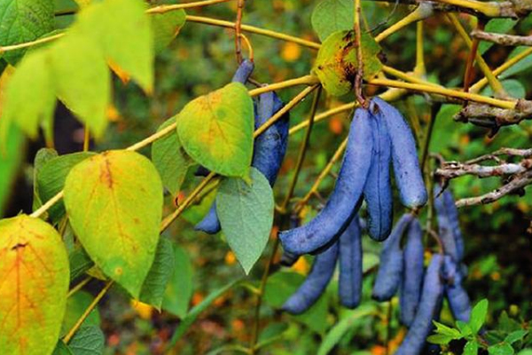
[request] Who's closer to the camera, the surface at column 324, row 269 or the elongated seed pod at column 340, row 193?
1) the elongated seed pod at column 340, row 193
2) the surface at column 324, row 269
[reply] 1) the elongated seed pod at column 340, row 193
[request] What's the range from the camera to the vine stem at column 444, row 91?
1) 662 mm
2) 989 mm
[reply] 2) 989 mm
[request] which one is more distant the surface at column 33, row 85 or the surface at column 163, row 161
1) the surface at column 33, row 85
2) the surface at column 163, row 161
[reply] 2) the surface at column 163, row 161
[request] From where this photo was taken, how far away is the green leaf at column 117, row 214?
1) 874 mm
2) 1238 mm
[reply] 1) 874 mm
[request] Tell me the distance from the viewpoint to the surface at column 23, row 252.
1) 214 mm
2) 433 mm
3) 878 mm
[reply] 3) 878 mm
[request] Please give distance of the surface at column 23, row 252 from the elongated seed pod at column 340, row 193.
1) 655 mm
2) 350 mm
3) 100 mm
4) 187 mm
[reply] 4) 187 mm
